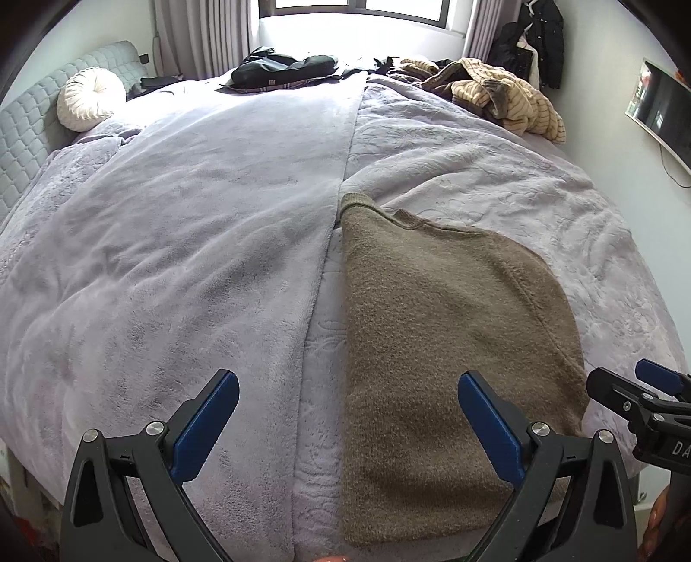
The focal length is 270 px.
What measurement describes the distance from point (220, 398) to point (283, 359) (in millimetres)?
99

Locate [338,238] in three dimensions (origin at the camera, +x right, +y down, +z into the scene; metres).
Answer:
(-0.010, -0.061, 0.285)

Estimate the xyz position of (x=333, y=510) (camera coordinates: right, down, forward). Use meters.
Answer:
(-0.010, 0.138, 0.130)

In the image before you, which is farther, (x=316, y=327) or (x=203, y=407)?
(x=316, y=327)

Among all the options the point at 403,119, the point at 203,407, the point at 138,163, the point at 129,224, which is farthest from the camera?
the point at 403,119

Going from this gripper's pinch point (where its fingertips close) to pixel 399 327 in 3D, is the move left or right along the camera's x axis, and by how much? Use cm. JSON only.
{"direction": "right", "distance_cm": 3.3}

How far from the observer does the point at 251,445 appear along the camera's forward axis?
6.02 inches

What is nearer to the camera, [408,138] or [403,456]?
[403,456]

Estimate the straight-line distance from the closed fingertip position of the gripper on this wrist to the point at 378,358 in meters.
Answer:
0.033

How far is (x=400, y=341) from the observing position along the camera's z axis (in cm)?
16.2

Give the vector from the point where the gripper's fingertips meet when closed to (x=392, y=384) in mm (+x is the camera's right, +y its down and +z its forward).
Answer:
(26, 16, 16)

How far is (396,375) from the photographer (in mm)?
149

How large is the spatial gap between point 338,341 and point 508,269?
17.1cm

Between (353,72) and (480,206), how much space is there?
74.7cm

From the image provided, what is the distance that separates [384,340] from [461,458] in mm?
90

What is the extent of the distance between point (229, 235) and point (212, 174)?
14.5cm

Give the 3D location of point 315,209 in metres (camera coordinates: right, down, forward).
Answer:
(-0.037, -0.099, 0.294)

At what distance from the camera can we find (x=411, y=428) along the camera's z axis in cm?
13.4

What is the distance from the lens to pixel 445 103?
582 millimetres

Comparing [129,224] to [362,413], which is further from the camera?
[129,224]

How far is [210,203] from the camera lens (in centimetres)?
29.2

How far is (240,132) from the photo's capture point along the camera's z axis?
1.291 ft

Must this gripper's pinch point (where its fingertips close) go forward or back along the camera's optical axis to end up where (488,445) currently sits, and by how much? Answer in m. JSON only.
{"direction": "back", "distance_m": 0.057}

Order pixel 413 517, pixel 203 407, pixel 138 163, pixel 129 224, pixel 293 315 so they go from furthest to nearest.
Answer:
1. pixel 138 163
2. pixel 129 224
3. pixel 293 315
4. pixel 413 517
5. pixel 203 407

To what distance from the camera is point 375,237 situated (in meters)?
0.219

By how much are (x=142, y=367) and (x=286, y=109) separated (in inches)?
21.88

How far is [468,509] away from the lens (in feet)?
0.360
